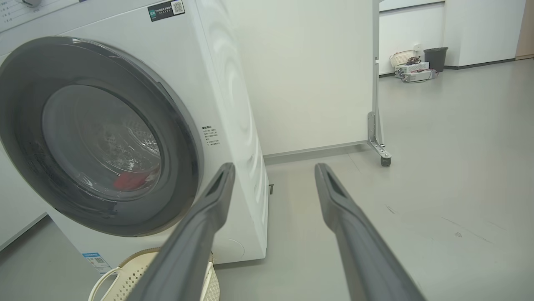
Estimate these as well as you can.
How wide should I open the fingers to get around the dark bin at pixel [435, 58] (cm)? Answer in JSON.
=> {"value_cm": 24.1}
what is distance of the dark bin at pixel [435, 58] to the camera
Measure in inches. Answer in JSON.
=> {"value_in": 89.2}
